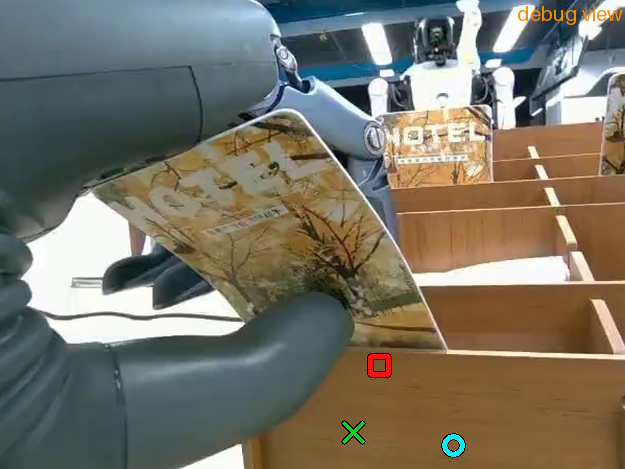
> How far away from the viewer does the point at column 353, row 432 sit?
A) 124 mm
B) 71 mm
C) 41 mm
A
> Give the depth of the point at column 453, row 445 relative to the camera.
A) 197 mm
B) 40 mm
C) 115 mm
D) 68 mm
C
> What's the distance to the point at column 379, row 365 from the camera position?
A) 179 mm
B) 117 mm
B
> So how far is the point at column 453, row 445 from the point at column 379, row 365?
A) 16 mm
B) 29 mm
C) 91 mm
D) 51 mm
B
